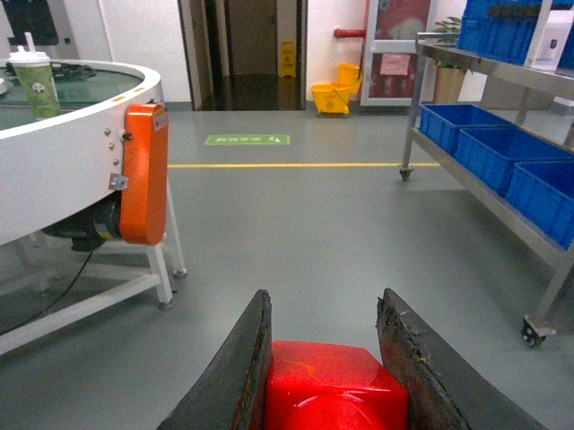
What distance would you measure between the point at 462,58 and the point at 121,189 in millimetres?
1681

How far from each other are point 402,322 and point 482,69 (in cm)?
187.5

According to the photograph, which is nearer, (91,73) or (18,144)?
(18,144)

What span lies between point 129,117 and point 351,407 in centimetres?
117.2

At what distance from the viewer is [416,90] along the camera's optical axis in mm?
2276

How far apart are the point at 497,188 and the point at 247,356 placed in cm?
173.0

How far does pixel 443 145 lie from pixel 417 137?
0.943 feet

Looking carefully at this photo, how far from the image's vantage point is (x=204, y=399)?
0.06 metres

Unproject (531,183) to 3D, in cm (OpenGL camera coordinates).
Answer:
(89.3, 15.4, -133.6)

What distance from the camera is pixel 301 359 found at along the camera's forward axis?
3.40 inches

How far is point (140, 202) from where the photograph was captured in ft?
3.57

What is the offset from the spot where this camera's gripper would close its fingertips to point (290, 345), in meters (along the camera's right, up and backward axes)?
(-0.010, -0.013, -0.006)

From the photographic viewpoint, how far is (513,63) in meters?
1.55

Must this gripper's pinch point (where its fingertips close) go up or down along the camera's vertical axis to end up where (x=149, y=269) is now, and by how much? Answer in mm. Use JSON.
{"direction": "down", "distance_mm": 163}

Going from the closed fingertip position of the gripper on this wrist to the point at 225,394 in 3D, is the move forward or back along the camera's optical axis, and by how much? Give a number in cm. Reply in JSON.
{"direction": "back", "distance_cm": 3.7}

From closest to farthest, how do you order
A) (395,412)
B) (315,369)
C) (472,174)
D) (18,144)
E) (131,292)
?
(315,369)
(395,412)
(18,144)
(131,292)
(472,174)

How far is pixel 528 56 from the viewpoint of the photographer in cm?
140.5

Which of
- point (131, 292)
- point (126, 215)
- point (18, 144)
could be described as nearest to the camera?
point (18, 144)

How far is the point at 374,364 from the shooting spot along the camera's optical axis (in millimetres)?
88

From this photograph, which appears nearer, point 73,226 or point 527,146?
point 73,226

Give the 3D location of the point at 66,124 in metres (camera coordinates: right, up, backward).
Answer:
(-0.562, 0.252, -0.898)

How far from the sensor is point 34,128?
2.766ft

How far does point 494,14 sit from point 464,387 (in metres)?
2.08

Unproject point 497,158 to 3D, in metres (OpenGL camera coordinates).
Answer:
(0.876, 0.283, -1.529)

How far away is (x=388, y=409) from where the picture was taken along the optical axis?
7.5 cm

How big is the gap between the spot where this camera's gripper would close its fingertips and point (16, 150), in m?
0.97

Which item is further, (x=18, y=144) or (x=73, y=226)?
(x=73, y=226)
